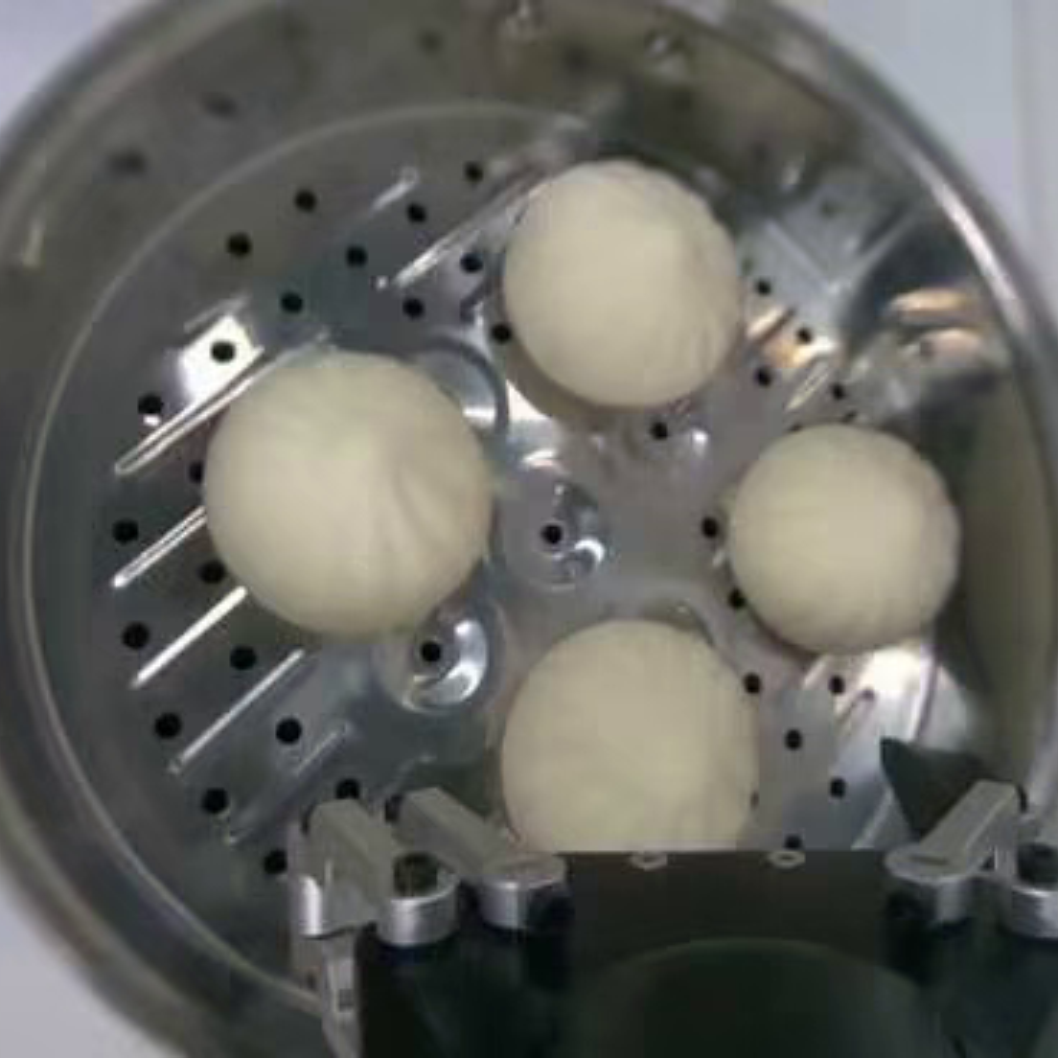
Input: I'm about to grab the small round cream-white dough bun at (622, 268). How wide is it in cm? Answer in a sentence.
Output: A gripper closing on the small round cream-white dough bun at (622, 268) needs an opening of about 7 centimetres.
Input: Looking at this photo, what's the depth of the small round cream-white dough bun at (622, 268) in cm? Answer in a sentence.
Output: The estimated depth of the small round cream-white dough bun at (622, 268) from the camera is 27 centimetres.
